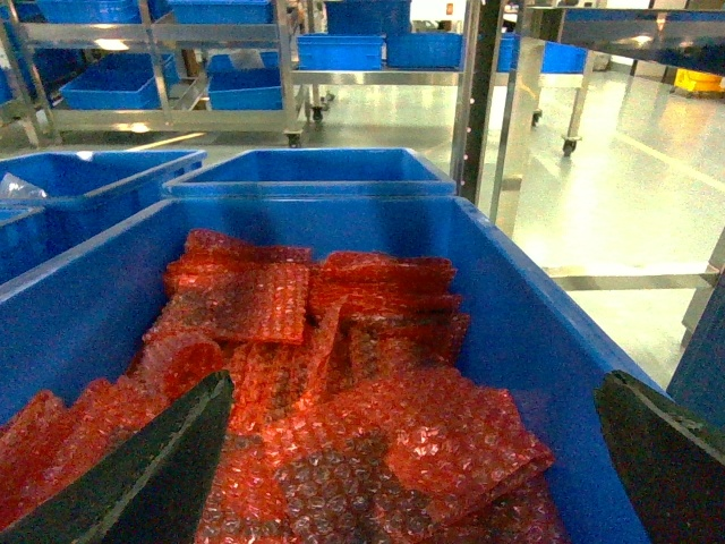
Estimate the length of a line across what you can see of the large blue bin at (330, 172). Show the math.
Physical size ≈ 35.0 cm
Edges: (189, 172), (443, 172)
Size in the image = 443 - 189 = 254 px
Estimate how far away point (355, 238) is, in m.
0.535
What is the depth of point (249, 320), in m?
0.390
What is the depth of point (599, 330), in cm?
23.0
